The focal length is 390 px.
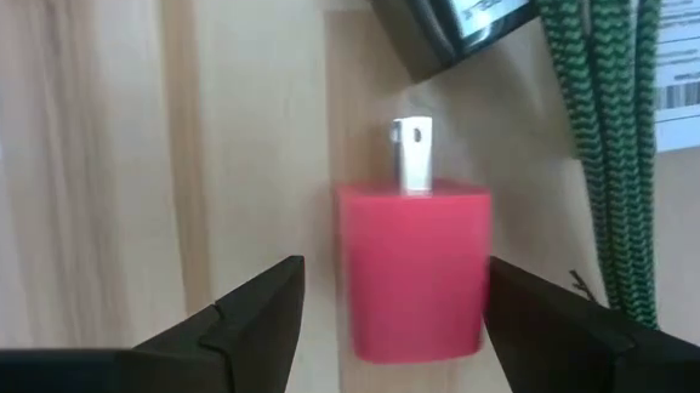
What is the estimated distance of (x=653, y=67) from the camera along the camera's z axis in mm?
82

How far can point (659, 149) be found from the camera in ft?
0.340

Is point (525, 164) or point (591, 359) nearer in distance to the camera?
point (591, 359)

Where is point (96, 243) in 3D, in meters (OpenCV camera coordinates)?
(-0.072, 0.013, 0.112)

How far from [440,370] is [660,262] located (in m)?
0.080

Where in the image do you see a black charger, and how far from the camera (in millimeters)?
[453, 17], 79 millimeters

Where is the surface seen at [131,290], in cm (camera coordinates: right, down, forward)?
(-6.4, 2.7, 11.5)

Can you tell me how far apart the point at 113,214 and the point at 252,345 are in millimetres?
69

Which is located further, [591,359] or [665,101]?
[665,101]

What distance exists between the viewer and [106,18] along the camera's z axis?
10.4cm

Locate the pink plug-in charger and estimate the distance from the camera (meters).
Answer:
(414, 273), 0.086 meters

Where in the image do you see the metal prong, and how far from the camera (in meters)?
[411, 155], 0.092 meters

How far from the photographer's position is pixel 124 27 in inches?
4.12

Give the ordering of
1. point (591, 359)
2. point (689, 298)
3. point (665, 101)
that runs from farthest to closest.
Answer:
point (689, 298), point (665, 101), point (591, 359)

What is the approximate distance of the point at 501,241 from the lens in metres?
0.121

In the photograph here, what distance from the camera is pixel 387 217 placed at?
8.4 cm

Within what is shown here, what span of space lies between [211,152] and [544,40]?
10.0 cm

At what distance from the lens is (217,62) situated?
0.353ft

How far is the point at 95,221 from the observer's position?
0.365 ft

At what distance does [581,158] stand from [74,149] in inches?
5.04

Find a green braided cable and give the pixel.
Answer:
(593, 129)
